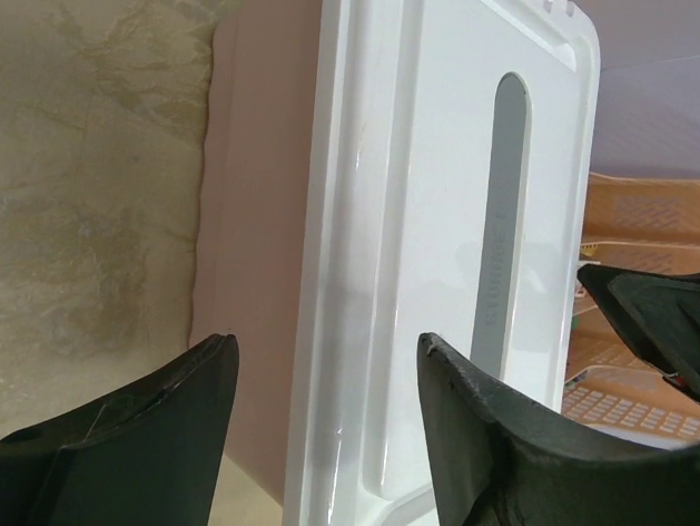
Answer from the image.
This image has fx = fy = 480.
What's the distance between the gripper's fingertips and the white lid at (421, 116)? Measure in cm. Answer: 9.5
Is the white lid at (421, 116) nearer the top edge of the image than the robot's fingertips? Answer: yes
